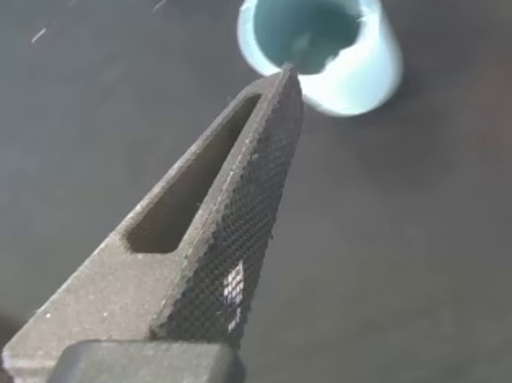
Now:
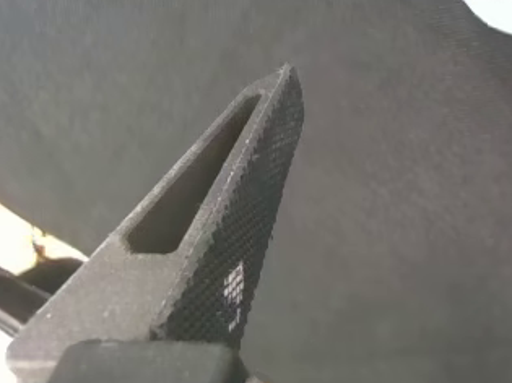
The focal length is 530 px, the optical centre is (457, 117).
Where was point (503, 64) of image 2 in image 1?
[349, 136]
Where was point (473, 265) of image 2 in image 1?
[349, 271]
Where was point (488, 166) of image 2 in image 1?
[349, 202]
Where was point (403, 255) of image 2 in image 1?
[302, 274]
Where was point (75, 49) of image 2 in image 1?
[72, 179]
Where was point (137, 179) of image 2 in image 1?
hidden
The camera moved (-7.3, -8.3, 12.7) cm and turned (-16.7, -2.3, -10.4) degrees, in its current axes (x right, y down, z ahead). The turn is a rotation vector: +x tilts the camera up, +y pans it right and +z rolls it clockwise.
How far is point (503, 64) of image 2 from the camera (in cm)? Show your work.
Same point in image 1: (349, 136)
Lens distortion: small
Corrected for the turn = (349, 136) rotated by (16.7, 2.3, 10.4) degrees = (380, -39)
Disparity in x = 380 - 503 = -123 px
Pixels from centre = 380 - 457 = -77 px
Depth = (focal length * move right - pixels from centre * move ahead) / disparity = (530 * (-7.3) - (-77) * 12.7) / (-123) = (-3869 - (-977.9)) / (-123) = -2891.1 / (-123) = 23.5 cm
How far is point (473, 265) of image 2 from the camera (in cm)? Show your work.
Same point in image 1: (349, 271)
Lens distortion: small
Corrected for the turn = (349, 271) rotated by (16.7, 2.3, 10.4) degrees = (363, 94)
Disparity in y = 94 - 265 = -171 px
Pixels from centre = 94 - 117 = -23 px
Depth = (focal length * move down - pixels from centre * move ahead) / disparity = (530 * (-8.3) - (-23) * 12.7) / (-171) = (-4399 - (-292.1)) / (-171) = -4106.9 / (-171) = 24.0 cm
